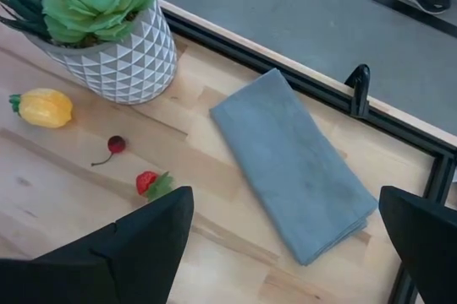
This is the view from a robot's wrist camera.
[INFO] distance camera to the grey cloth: 14.2 inches
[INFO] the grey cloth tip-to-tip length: 9.3 inches
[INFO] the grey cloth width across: 4.7 inches
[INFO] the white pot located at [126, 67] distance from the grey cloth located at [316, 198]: 10.7 inches
